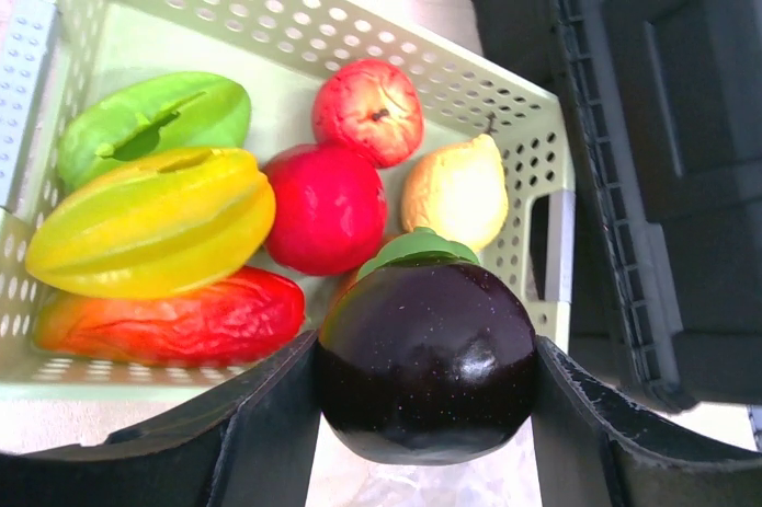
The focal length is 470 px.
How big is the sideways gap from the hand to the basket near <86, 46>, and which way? Left: 16.7 centimeters
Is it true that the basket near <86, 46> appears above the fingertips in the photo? Yes
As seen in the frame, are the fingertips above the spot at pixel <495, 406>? Yes
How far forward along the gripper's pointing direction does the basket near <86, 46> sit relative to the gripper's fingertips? Approx. 14.5 centimeters
